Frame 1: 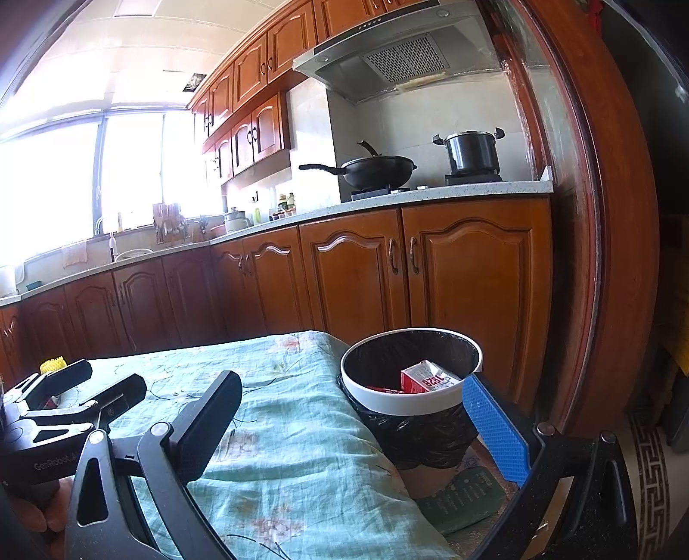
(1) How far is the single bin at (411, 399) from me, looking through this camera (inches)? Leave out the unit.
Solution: 10.0
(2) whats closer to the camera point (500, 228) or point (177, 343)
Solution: point (500, 228)
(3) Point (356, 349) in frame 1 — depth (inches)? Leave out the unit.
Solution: 15.5
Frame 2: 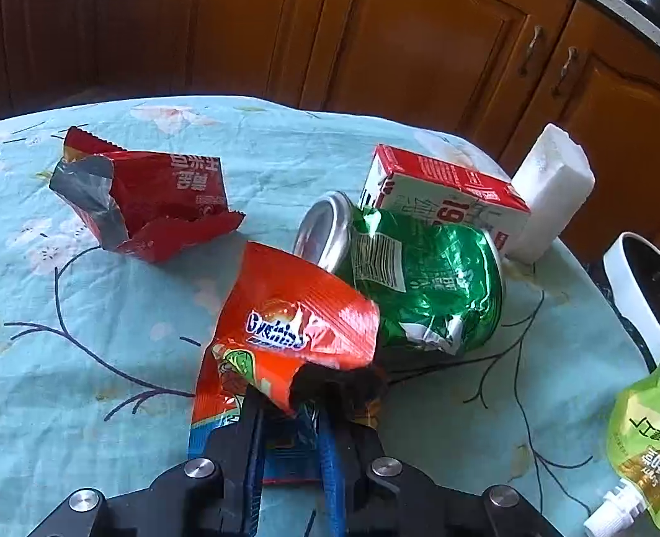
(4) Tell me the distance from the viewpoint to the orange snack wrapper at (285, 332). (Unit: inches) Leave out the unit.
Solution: 4.0
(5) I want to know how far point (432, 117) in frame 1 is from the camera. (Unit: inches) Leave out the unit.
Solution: 42.2
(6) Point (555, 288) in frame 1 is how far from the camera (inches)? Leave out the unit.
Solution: 24.2
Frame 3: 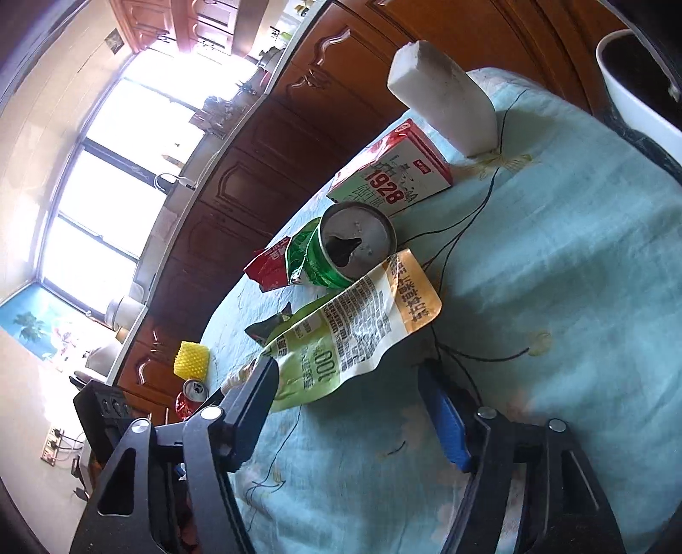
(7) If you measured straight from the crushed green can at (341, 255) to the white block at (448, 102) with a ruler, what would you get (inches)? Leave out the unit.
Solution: 4.4
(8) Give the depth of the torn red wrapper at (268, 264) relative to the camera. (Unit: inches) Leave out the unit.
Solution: 9.3
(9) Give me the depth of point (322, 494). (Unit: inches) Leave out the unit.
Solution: 4.6
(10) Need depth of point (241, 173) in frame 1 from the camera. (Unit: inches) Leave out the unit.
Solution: 62.9
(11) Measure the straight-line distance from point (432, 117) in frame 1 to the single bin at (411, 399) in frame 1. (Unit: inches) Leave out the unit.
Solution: 52.7
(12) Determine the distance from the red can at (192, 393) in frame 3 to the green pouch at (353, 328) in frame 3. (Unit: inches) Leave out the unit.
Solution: 16.4
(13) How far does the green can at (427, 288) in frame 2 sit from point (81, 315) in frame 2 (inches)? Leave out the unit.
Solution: 6.1
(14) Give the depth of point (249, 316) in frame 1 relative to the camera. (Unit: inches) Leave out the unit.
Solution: 54.9
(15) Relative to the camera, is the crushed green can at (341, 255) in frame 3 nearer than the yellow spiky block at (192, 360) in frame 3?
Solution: Yes.
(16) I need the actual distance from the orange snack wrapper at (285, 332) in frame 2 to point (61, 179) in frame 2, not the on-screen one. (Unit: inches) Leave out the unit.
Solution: 5.2
